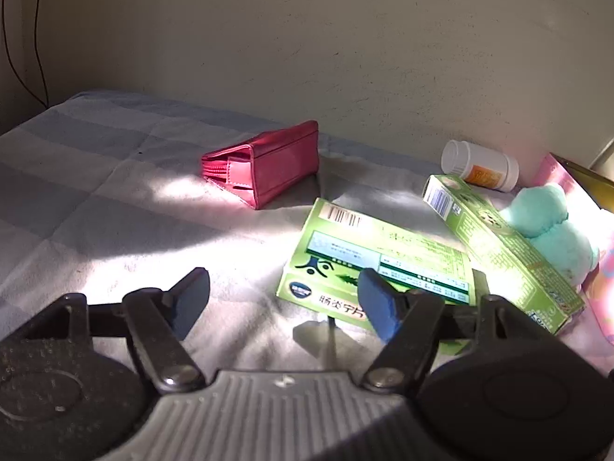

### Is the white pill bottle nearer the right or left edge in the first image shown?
Right.

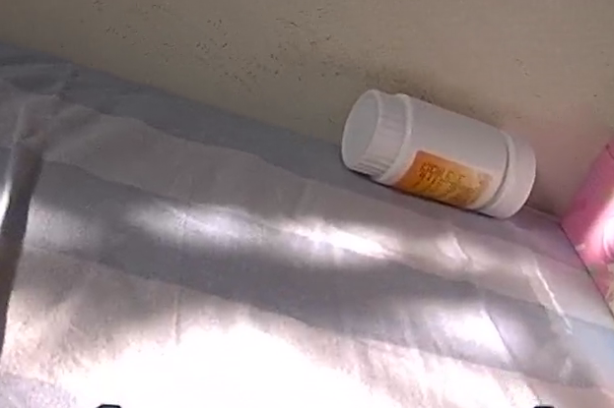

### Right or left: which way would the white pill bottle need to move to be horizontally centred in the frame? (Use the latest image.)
Left.

